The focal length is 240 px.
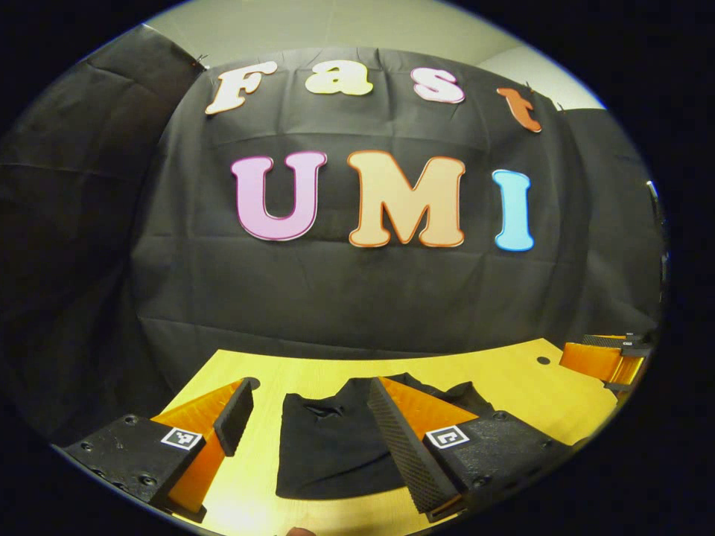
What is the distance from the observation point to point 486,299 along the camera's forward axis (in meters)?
0.667

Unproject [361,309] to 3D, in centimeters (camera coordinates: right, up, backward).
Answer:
(1.4, -13.1, -65.4)

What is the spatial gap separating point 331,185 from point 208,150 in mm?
449

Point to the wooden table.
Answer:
(507,373)

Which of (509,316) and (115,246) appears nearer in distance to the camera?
(115,246)

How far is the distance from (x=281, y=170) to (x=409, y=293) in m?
0.538

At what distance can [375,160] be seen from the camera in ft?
1.908

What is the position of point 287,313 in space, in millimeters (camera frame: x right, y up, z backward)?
(-200, -153, -652)

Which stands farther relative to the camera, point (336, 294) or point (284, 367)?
point (336, 294)

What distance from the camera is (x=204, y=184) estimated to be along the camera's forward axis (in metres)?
0.583

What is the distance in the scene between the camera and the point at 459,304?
2.177ft

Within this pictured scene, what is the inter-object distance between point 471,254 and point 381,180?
0.351 m

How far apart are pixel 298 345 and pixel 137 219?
0.735 meters

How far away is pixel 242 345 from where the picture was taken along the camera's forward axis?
0.656 meters

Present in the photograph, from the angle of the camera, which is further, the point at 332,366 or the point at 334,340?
the point at 334,340

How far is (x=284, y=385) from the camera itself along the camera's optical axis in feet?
1.348

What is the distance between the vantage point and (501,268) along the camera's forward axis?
0.652 m

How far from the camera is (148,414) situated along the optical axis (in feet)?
1.440
